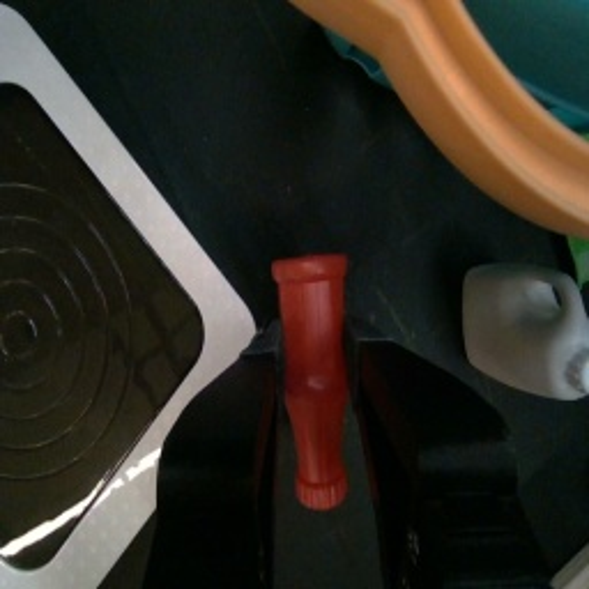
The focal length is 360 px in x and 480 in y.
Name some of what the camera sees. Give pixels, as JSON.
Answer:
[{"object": "ketchup", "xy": [307, 369]}, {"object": "small white bottle", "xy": [518, 323]}]

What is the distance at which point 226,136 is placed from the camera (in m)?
0.17

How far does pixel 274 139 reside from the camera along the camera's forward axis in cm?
16.9

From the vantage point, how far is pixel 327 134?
0.562 feet

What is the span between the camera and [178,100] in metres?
0.16

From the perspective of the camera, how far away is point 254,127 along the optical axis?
16.8 centimetres

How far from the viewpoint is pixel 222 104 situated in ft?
0.54
